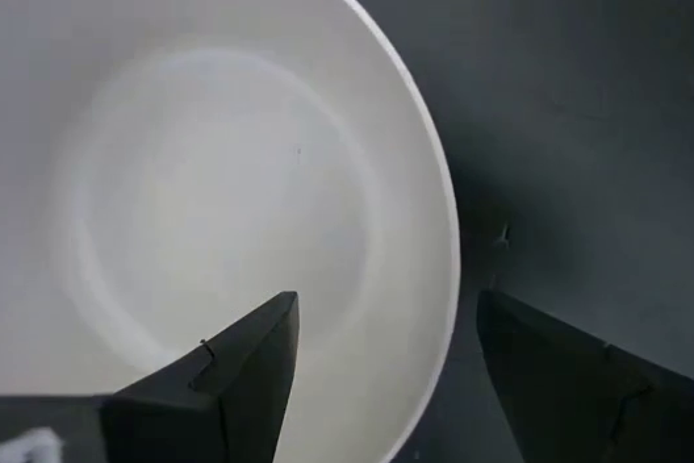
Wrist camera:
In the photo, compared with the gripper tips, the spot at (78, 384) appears lower.
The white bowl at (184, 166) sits 9 centimeters from the gripper's fingertips.
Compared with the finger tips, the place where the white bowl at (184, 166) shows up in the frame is higher.
